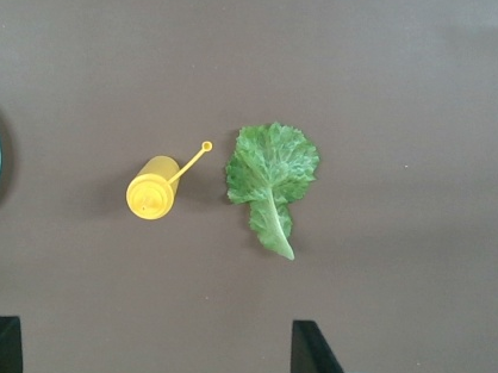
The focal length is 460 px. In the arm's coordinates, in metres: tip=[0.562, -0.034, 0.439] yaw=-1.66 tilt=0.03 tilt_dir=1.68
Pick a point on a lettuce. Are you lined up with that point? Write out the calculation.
Lettuce: at (272, 174)
Spot straight below the gripper: (190, 167)
Offset right in the picture ~ 0.102 m
Offset up in the picture ~ -0.006 m
Picture right, in the arm's axes = (cos(yaw), sin(yaw)) = (cos(-1.66), sin(-1.66)) = (-0.089, -0.996)
Picture up, in the arm's axes = (-sin(yaw), cos(yaw)) = (0.996, -0.089)
Move = offset right * picture right + offset up * picture up = 0.102 * (-0.089, -0.996) + (-0.006) * (0.996, -0.089) = (-0.015, -0.101) m
Goal = tip + move = (0.562, -0.034) + (-0.015, -0.101) = (0.547, -0.135) m
Distance to move = sqrt((-0.015)**2 + (-0.101)**2) = 0.102 m
Lined up (within 0.02 m)? 0.102 >= 0.02, so no
